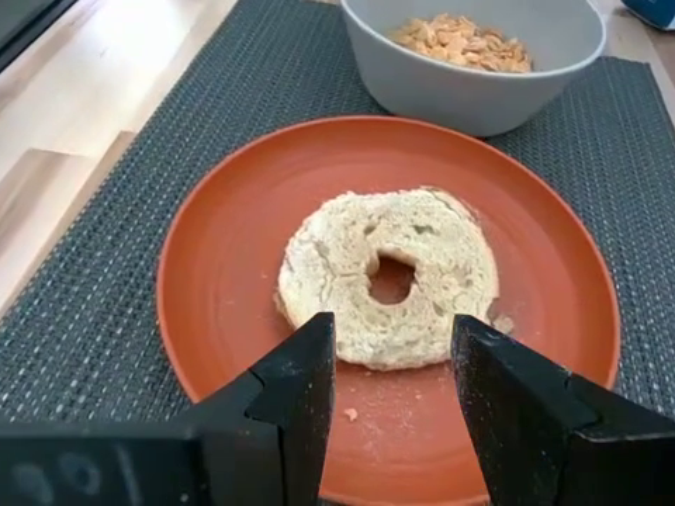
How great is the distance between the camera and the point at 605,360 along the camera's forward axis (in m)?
0.187

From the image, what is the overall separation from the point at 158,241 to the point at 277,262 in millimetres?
67

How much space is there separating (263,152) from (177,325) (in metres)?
0.102

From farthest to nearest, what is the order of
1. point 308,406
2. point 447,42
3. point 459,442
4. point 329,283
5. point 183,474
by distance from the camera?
point 447,42 → point 329,283 → point 459,442 → point 308,406 → point 183,474

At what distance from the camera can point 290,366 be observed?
7.6cm

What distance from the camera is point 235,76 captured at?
33.7cm

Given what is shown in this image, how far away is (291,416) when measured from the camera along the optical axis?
0.208 ft

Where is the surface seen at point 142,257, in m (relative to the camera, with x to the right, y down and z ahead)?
(-0.098, 0.003, 0.233)

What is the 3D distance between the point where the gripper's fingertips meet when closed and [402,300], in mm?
101

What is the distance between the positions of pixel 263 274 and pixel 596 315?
6.13 inches

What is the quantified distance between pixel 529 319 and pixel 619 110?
231mm

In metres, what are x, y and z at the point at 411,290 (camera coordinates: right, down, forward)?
(0.033, 0.017, 0.202)

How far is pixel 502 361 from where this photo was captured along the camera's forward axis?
7.7 cm

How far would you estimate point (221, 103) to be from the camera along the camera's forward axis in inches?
12.41

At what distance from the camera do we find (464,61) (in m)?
0.313

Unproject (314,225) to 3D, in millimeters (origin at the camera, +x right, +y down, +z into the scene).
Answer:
(-11, -13, 215)

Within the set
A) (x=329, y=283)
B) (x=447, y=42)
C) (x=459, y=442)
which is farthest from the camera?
(x=447, y=42)

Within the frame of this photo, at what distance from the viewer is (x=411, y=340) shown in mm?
192

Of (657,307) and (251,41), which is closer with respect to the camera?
(657,307)

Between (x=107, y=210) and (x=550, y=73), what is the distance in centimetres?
25.6

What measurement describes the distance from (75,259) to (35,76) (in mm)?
176

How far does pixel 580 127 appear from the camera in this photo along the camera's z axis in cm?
32.6

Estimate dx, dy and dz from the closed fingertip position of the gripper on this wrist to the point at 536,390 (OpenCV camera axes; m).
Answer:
(0.015, 0.001, -0.041)

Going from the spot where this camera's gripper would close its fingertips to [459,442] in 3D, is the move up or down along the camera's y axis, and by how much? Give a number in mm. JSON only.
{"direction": "down", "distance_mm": 53}

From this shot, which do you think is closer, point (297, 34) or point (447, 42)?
point (447, 42)

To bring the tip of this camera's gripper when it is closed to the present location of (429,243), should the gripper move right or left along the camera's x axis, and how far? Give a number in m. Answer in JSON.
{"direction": "right", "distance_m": 0.029}

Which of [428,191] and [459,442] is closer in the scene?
[459,442]
